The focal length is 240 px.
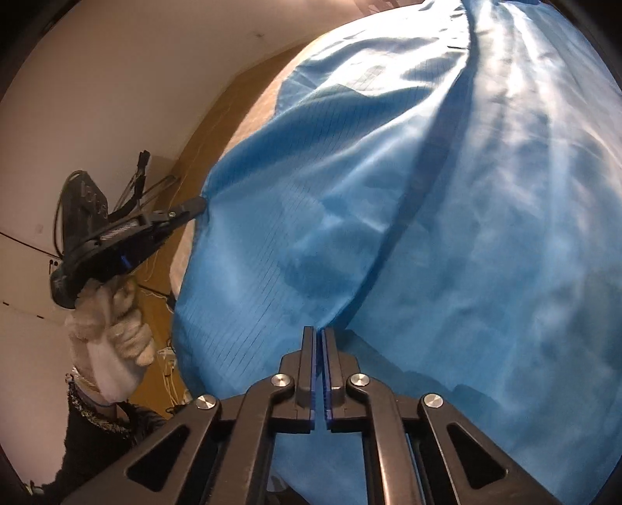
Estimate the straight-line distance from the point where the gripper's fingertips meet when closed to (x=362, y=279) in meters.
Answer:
0.041

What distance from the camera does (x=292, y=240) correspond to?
6.50 inches

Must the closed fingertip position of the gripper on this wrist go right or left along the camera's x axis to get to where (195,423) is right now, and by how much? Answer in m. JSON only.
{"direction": "left", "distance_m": 0.037}

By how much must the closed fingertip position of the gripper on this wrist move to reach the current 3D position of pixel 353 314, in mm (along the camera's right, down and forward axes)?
(24, -9, 7)

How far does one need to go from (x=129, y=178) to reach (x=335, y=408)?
2.280 meters

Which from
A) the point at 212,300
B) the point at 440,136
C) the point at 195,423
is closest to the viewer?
the point at 195,423

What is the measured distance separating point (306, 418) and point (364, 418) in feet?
0.063

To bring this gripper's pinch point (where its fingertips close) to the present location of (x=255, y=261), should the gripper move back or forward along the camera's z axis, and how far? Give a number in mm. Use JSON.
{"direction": "forward", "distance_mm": 51}

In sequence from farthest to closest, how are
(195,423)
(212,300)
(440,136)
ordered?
(212,300) → (440,136) → (195,423)

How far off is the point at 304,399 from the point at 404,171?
0.453 ft

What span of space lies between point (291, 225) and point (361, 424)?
0.136m

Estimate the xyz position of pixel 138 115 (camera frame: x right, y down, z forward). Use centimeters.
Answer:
(-146.1, -128.2, 130.9)

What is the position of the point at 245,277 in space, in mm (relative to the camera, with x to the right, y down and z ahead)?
(-51, 8, 180)

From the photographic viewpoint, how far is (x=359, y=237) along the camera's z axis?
13.9 centimetres

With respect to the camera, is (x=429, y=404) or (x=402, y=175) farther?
(x=402, y=175)

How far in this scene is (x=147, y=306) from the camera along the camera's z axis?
1230mm

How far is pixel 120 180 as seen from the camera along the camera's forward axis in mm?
1462

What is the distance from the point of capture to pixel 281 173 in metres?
0.189

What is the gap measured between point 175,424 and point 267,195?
0.175 metres

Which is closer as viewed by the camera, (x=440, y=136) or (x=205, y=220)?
(x=440, y=136)

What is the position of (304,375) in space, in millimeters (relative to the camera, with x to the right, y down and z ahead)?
(-2, 41, 83)

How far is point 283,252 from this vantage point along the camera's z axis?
168 mm

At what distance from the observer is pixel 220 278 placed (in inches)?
7.55

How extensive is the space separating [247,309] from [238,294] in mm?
15

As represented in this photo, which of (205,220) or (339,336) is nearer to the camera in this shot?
(339,336)

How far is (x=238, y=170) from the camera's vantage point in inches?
8.19

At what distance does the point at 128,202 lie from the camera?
137.0cm
